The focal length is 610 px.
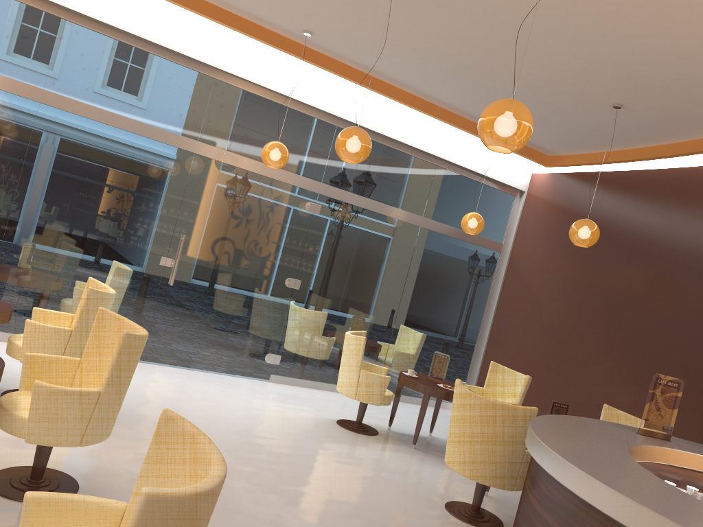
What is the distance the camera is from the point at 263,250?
24.8ft

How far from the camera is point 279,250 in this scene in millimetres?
7655

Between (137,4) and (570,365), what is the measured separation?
668 centimetres

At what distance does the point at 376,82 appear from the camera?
24.4 ft

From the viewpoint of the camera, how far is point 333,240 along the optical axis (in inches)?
315

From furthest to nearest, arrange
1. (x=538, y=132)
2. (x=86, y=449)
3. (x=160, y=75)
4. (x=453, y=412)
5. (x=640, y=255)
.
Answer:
(x=538, y=132), (x=640, y=255), (x=160, y=75), (x=453, y=412), (x=86, y=449)

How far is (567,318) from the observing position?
809cm

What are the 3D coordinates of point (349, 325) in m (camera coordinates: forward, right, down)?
(8.25, -0.03, 0.84)

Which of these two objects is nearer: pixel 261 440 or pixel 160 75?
pixel 261 440

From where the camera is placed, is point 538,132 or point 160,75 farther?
point 538,132

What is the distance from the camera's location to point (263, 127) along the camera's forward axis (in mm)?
7385

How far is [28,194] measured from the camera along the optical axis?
6.31 meters

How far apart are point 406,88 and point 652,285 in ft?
12.3

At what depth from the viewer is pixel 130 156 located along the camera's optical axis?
673 centimetres

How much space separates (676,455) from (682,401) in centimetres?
299

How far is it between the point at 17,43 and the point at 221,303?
3471 millimetres

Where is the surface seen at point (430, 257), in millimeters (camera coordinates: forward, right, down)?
(8732, 1127, -84)

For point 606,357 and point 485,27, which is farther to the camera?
point 606,357

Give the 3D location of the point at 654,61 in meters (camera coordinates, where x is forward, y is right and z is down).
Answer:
(5.11, 2.54, -1.70)

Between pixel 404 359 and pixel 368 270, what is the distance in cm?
146

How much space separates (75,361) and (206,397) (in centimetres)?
261

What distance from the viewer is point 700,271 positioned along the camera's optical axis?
6.53m

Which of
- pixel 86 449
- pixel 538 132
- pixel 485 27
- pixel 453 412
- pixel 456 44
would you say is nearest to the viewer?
pixel 86 449
